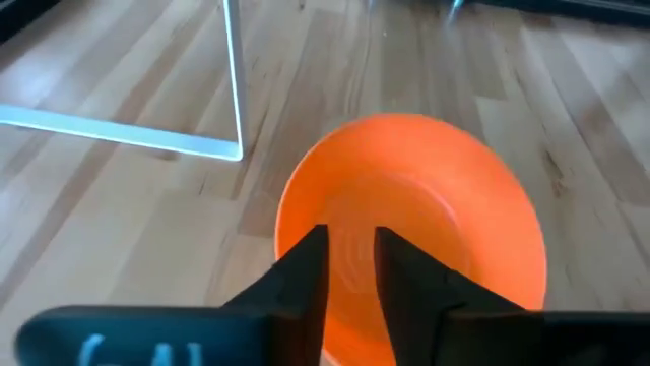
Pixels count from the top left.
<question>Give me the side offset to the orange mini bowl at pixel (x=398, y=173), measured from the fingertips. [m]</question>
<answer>right: 0.022 metres</answer>
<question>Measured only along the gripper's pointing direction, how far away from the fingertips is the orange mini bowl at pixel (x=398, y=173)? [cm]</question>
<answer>4.7 centimetres</answer>
